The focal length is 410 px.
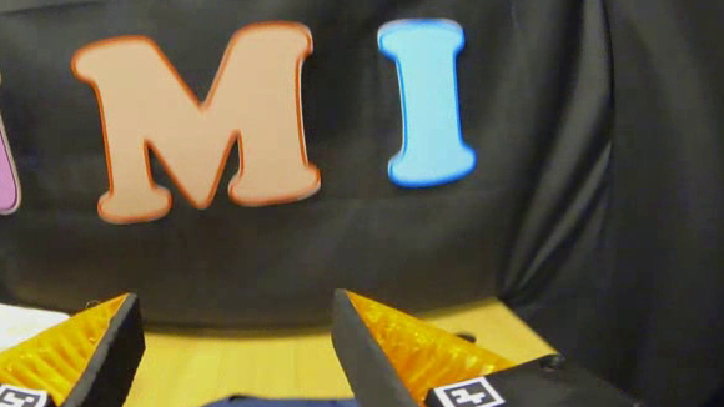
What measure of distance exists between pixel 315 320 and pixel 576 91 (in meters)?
0.683

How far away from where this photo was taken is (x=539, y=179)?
2.356 ft

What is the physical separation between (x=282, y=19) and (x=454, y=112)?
0.321 m

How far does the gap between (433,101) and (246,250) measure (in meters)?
0.391

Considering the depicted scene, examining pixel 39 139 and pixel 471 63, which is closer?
pixel 39 139

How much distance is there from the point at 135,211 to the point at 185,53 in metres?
0.270

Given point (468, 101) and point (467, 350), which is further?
point (468, 101)

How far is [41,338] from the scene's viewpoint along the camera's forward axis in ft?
0.279

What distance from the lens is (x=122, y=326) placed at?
4.32 inches

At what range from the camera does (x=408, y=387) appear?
0.299 feet

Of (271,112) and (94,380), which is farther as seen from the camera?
(271,112)

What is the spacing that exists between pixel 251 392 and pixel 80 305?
0.341m

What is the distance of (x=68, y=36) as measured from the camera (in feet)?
1.321

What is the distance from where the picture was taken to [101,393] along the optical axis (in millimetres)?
79

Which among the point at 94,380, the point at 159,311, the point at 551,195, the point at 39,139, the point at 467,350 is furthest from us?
the point at 551,195

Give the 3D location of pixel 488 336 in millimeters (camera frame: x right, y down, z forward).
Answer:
(254, 287, 699)

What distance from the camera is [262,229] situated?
0.583 metres

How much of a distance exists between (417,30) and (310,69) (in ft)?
0.651

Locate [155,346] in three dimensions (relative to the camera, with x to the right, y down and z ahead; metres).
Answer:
(-0.332, 0.304, 0.598)

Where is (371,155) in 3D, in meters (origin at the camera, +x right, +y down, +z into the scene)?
(0.015, -0.081, 0.605)

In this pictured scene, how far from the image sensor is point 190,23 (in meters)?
0.458

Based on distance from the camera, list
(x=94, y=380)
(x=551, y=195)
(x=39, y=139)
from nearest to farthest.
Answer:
1. (x=94, y=380)
2. (x=39, y=139)
3. (x=551, y=195)

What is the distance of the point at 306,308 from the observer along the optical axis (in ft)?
2.158
